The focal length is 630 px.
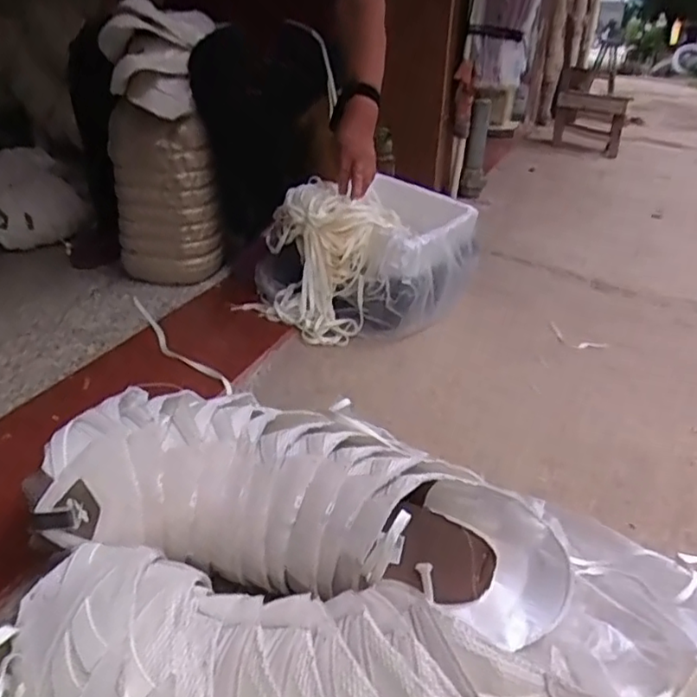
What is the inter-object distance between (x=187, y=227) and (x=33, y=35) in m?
1.00

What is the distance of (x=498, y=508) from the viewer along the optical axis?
599mm

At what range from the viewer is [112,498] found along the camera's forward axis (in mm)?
510

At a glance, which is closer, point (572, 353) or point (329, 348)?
point (329, 348)

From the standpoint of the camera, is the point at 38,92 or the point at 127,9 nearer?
the point at 127,9

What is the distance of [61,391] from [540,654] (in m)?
0.64

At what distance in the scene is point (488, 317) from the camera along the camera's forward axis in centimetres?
116.4

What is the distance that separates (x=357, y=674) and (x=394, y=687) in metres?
0.02

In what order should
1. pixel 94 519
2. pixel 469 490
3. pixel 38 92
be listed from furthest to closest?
pixel 38 92 > pixel 469 490 > pixel 94 519

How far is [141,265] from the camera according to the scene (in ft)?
3.76

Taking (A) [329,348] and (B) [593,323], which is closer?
(A) [329,348]

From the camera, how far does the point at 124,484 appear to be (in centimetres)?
51.4

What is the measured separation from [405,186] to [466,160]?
0.64 meters

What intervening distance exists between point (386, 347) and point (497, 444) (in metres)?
0.25

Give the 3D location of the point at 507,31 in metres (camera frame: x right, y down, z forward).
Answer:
(0.386, -0.770, 1.542)

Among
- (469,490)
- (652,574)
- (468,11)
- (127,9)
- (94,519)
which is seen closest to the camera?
(94,519)

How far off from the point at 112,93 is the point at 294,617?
2.881ft

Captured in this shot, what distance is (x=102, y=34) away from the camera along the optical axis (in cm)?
96.0

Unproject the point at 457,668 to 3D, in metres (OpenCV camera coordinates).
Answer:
(0.072, 0.210, 0.416)

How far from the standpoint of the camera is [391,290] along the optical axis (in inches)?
39.46

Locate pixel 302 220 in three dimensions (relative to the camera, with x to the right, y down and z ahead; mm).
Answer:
(-74, -203, 1010)

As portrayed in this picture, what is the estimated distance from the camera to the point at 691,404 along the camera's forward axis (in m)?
1.03

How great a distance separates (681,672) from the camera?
1.890 feet
